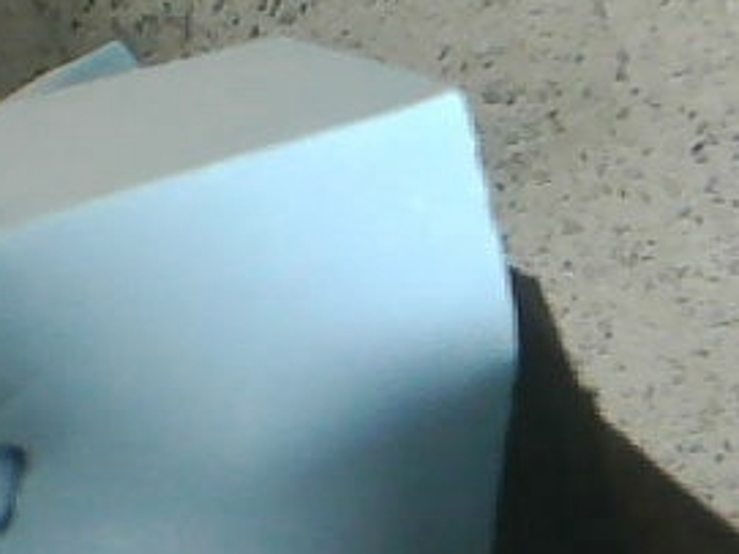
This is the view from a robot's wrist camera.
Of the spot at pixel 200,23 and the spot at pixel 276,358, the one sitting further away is the spot at pixel 200,23.
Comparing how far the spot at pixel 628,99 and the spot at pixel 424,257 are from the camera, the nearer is the spot at pixel 424,257.
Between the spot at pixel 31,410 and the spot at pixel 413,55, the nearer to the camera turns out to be the spot at pixel 31,410.
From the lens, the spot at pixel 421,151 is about 104 mm away.
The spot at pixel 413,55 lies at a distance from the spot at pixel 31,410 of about 167 mm.
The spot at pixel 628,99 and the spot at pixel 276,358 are 183 mm apart.
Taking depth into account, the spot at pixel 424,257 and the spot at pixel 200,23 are 142 mm apart.
